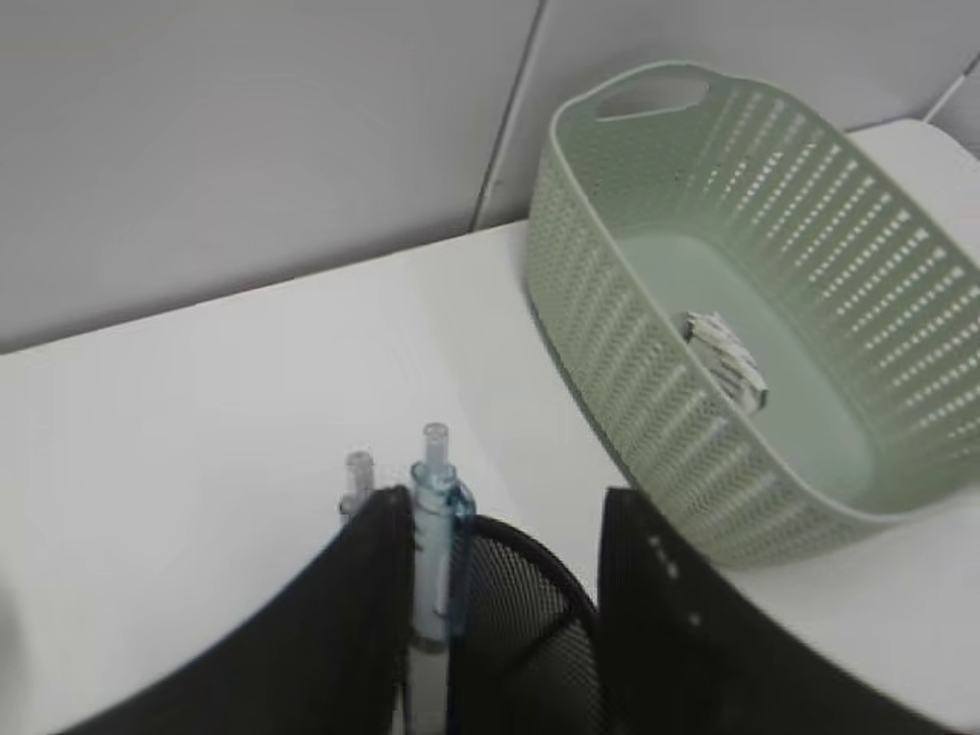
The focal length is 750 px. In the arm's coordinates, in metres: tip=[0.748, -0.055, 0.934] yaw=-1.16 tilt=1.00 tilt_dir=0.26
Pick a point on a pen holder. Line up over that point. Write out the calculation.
Pen holder: pixel (521, 645)
Spot straight below the gripper: (386, 711)
Gap right in the picture ≈ 0.023 m
Gap up in the picture ≈ 0.003 m
Picture right, in the arm's axes = (cos(yaw), sin(yaw)) = (cos(-1.16), sin(-1.16)) = (0.399, -0.917)
Picture up, in the arm's axes = (-sin(yaw), cos(yaw)) = (0.917, 0.399)
Move = gap right × picture right + gap up × picture up = 0.023 × (0.399, -0.917) + 0.003 × (0.917, 0.399) = (0.012, -0.020) m
New position = tip + move = (0.748, -0.055) + (0.012, -0.020) = (0.760, -0.075) m
Distance to move = √(0.012² + (-0.020)²) = 0.023 m
Lined up before the move (within 0.02 m)? 0.023 ≥ 0.02, so no
